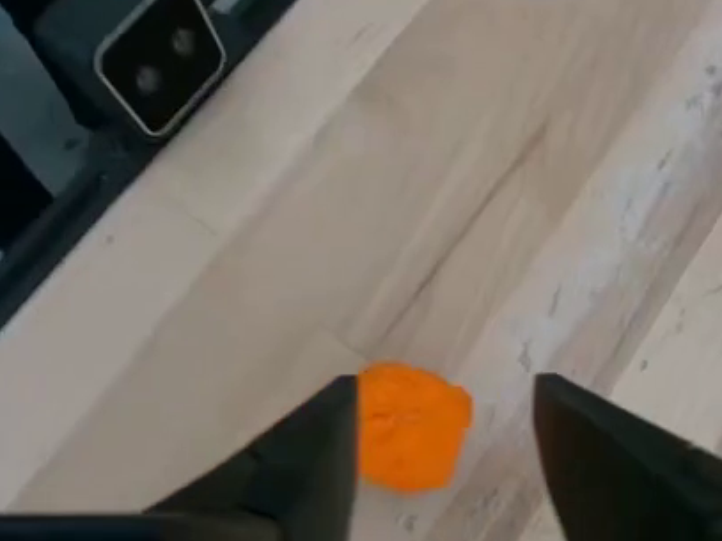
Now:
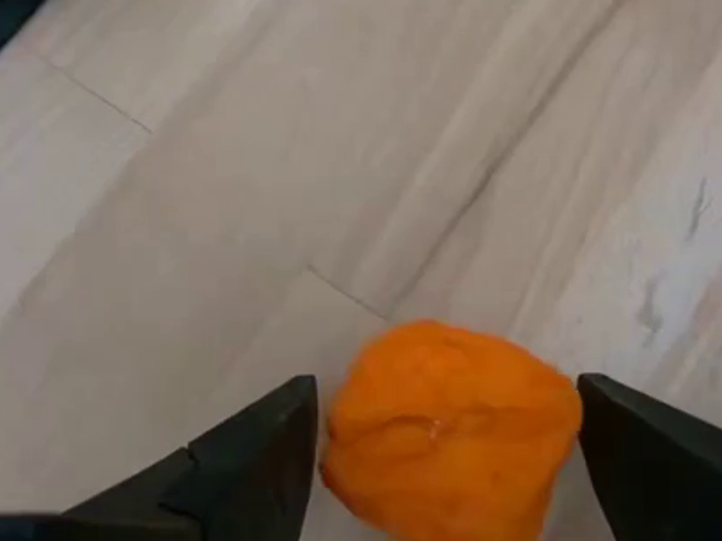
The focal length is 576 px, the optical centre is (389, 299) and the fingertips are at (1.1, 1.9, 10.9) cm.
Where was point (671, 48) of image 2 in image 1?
[543, 198]
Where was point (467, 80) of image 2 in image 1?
[423, 211]
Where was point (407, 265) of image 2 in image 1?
[382, 325]
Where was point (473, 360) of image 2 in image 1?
[414, 382]
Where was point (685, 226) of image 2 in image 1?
[549, 307]
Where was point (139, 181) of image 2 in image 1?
[219, 271]
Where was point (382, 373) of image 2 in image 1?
[365, 389]
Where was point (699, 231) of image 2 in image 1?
[557, 310]
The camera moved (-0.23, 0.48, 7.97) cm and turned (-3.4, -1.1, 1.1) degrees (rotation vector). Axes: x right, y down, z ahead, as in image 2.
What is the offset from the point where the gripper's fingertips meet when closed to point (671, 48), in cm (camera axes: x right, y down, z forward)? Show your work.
Same point in image 1: (543, 198)
Lens distortion: small
With the camera's turn undone = (543, 198) rotated by (3.4, 1.1, -1.1) degrees = (555, 159)
Disparity in x = 555 - 671 = -116 px
Pixels from centre = 555 - 389 = 166 px
Depth = (focal length * move right - pixels from centre * move ahead) / disparity = (576 * (-0.23) - 166 * 7.97) / (-116) = (-132.48 - 1323.02) / (-116) = -1455.5 / (-116) = 12.5 cm
Right of the camera = (x - centre x) * depth / focal length = (671 - 389) * 12.5 / 576 = 6.1 cm
Down from the camera = (y - centre y) * depth / focal length = (48 - 299) * 12.5 / 576 = -5.4 cm
Offset = (right, down, depth) - fingertips = (6.1, -5.4, 12.5) - (1.1, 1.9, 10.9) = (5.0, -7.3, 1.6) cm
Between the fingers? no
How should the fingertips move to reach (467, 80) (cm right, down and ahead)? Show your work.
Same point in image 1: (423, 211)
Lens distortion: small
With the camera's turn undone = (423, 211) rotated by (3.4, 1.1, -1.1) degrees = (432, 175)
Disparity in y = 175 - 80 = 95 px
Pixels from centre = 175 - 299 = -124 px
Depth = (focal length * move down - pixels from centre * move ahead) / disparity = (576 * 0.48 - (-124) * 7.97) / 95 = (276.48 - (-988.28)) / 95 = 1264.76 / 95 = 13.3 cm
Right of the camera = (x - centre x) * depth / focal length = (467 - 389) * 13.3 / 576 = 1.8 cm
Down from the camera = (y - centre y) * depth / focal length = (80 - 299) * 13.3 / 576 = -5.1 cm
Offset = (right, down, depth) - fingertips = (1.8, -5.1, 13.3) - (1.1, 1.9, 10.9) = (0.7, -7.0, 2.4) cm
Between the fingers? no
